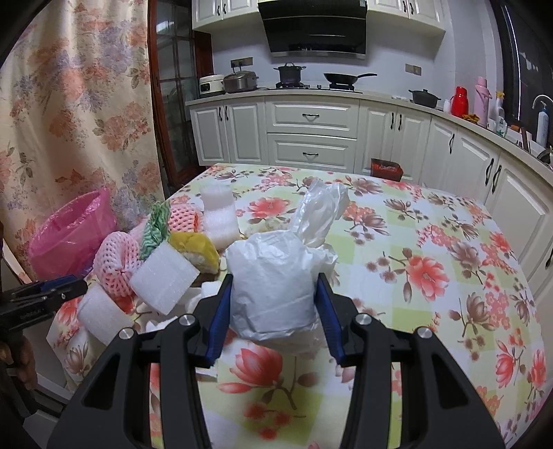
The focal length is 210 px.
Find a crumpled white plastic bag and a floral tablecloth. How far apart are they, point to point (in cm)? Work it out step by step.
Crumpled white plastic bag: pixel (272, 287), depth: about 10.3 cm
Floral tablecloth: pixel (432, 275), depth: about 23.5 cm
Difference in the image plane: about 22.5 cm
Depth difference = 23.5 - 10.3 = 13.2 cm
Distance = sqrt(difference in the image plane^2 + depth difference^2) = sqrt(22.5^2 + 13.2^2) = 26.1 cm
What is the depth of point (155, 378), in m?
0.151
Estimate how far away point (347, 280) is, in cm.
24.7
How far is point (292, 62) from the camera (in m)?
1.603
